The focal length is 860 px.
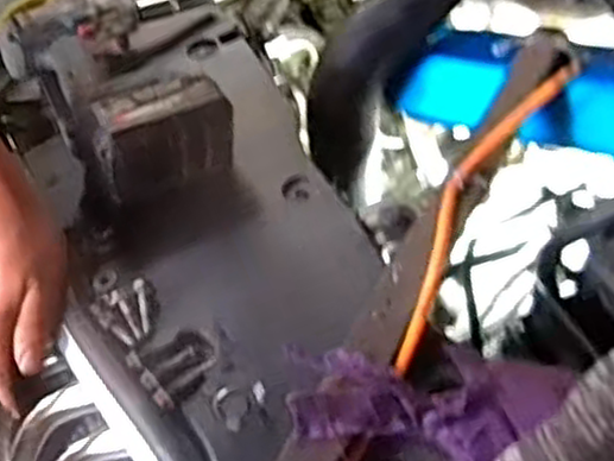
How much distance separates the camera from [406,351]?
1.857 feet

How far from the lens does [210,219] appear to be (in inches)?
26.31

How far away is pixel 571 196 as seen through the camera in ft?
2.523

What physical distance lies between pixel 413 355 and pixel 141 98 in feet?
0.900

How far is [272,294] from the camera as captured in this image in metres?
0.627

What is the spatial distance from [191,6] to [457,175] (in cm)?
34.4

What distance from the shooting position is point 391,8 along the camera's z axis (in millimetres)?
745

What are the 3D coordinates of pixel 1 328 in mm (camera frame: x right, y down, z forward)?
(-219, 70, 592)

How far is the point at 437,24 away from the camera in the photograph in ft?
2.586

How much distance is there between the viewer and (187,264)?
63.5 cm

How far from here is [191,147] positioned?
0.669m

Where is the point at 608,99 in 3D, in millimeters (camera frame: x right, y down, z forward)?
(233, -103, 746)

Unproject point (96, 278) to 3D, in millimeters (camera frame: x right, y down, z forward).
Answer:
(-156, 36, 625)

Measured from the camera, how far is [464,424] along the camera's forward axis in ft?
1.754

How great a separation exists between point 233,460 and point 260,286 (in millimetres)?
137
